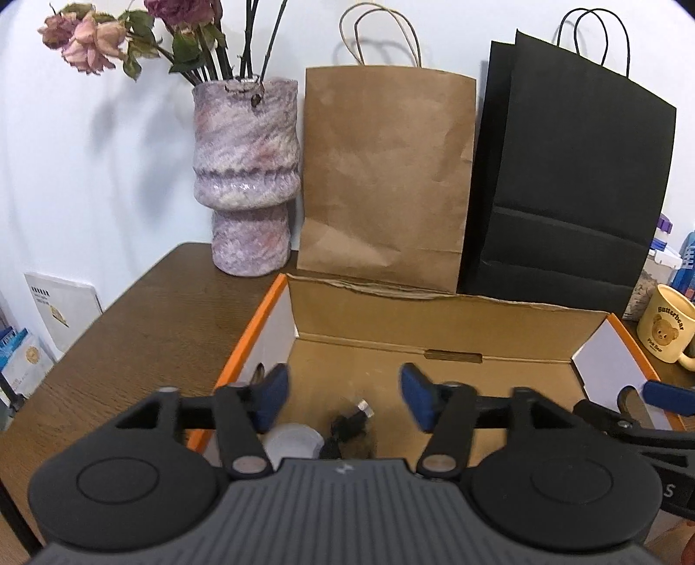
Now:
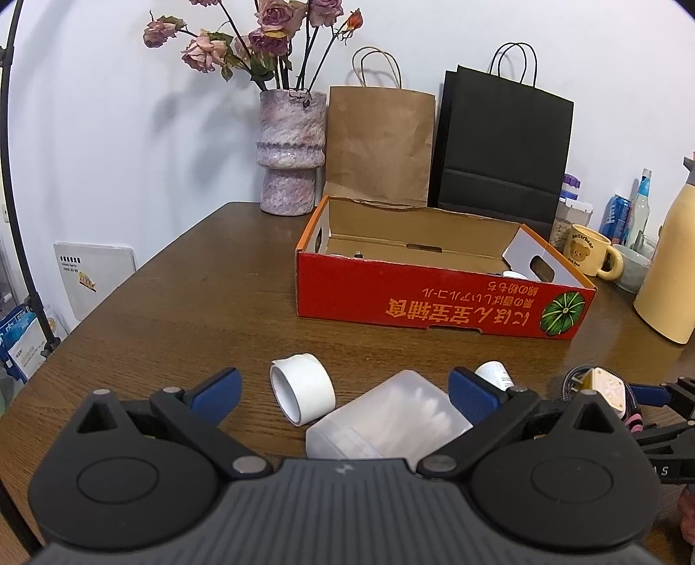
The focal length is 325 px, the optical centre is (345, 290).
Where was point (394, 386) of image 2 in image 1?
out of view
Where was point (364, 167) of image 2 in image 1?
[361, 196]
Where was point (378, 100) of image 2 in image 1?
[385, 85]
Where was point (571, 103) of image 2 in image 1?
[674, 109]
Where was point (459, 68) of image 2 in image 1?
[519, 35]
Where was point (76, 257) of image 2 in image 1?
[45, 289]
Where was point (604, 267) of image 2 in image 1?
[686, 351]
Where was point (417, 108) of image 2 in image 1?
[448, 98]
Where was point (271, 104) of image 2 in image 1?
[203, 106]
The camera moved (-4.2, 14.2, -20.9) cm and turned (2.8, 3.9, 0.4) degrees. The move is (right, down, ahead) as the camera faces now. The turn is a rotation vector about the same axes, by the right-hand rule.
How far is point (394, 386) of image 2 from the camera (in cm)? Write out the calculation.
Match in image 1: out of view, so can't triangulate
Depth by eye ≈ 19.4 cm
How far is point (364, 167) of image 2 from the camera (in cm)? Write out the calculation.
Match in image 1: (361, 196)
Lens distortion: too large to triangulate
Depth by eye ≈ 58.7 cm
